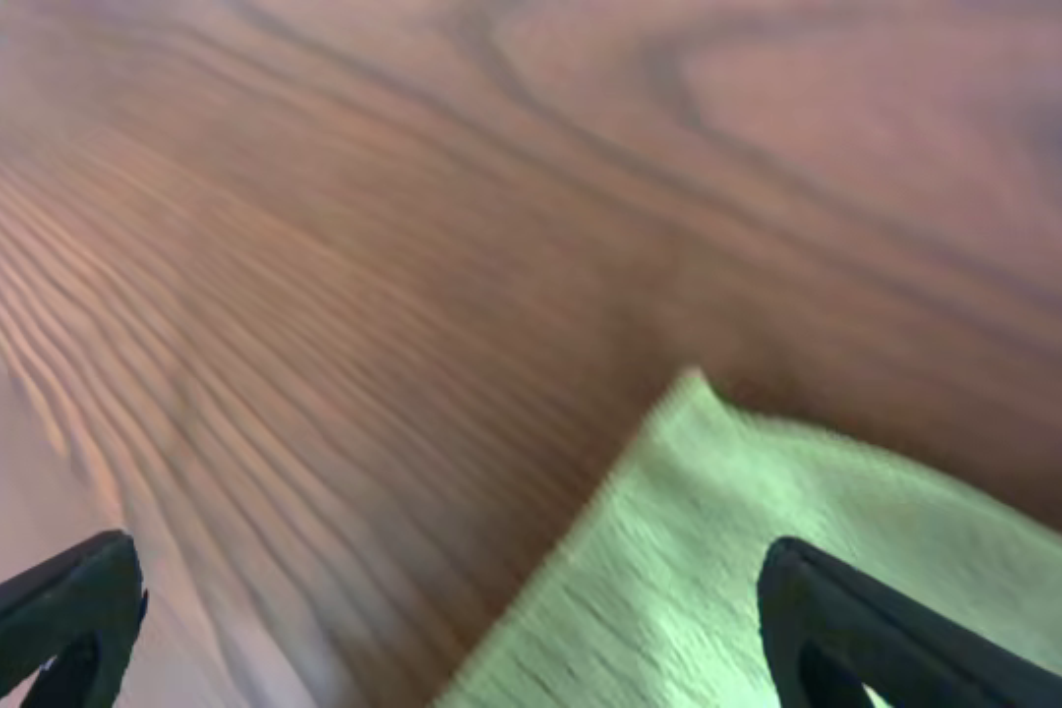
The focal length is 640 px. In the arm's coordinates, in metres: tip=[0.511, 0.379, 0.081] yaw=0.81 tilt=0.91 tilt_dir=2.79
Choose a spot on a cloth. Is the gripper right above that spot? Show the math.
Cloth: at (626, 630)
Where the gripper would land: (589, 597)
Gap right in the image: about 0.009 m
Gap up in the image: about -0.008 m
Image right, in the arm's axes = (cos(yaw), sin(yaw)) = (cos(0.81), sin(0.81)) = (0.689, 0.724)
Image up, in the arm's axes = (-sin(yaw), cos(yaw)) = (-0.724, 0.689)
Move = gap right * image right + gap up * image up = 0.009 * (0.689, 0.724) + (-0.008) * (-0.724, 0.689) = (0.012, 0.001) m
New position = tip + move = (0.511, 0.379) + (0.012, 0.001) = (0.523, 0.380) m
Length of the move = sqrt(0.012^2 + 0.001^2) = 0.012 m
Lined up (within 0.02 m)? 0.012 < 0.02, so yes
